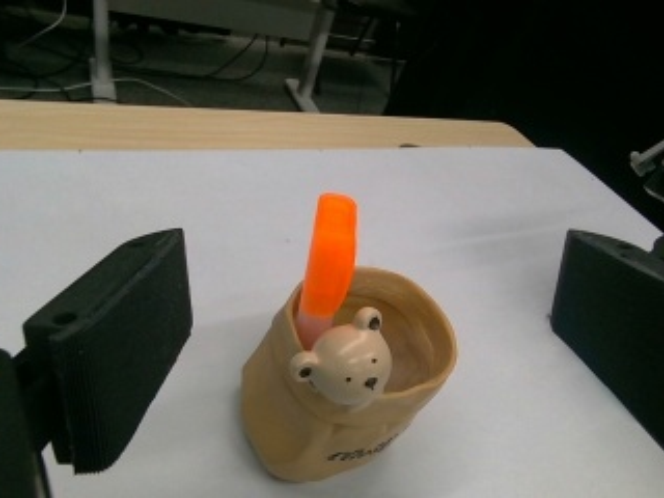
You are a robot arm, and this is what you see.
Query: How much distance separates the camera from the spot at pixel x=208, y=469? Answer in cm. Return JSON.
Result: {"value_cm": 20.4}
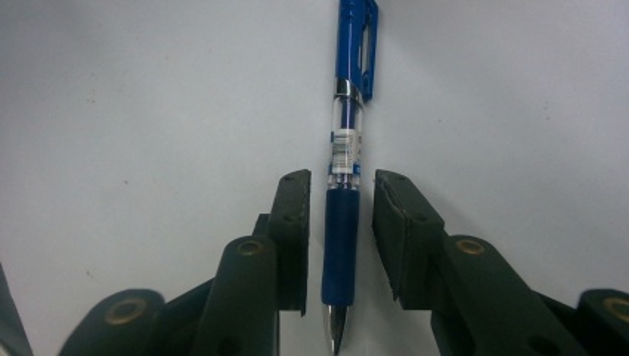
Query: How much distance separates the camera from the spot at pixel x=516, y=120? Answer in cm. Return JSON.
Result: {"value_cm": 11.3}
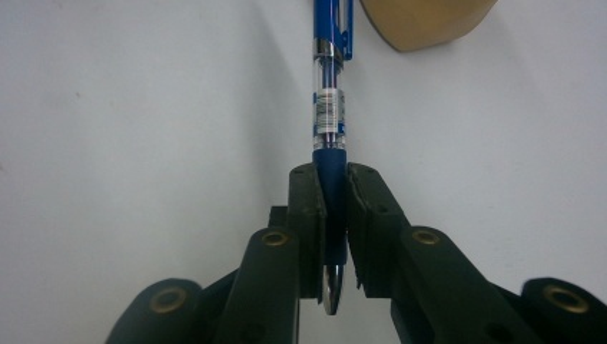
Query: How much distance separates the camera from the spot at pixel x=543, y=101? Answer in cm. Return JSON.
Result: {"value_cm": 19.0}
